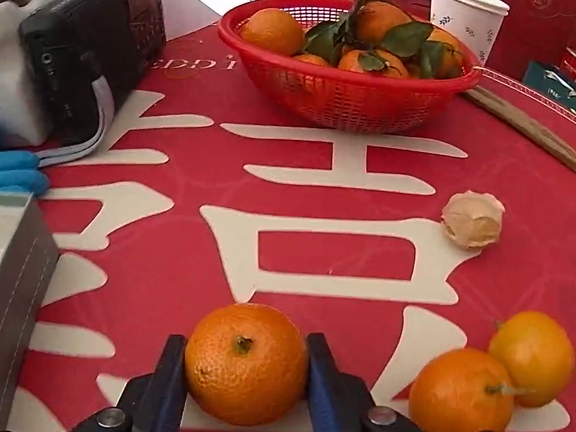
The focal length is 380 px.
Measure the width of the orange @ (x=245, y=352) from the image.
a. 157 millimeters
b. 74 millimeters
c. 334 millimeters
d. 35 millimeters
d
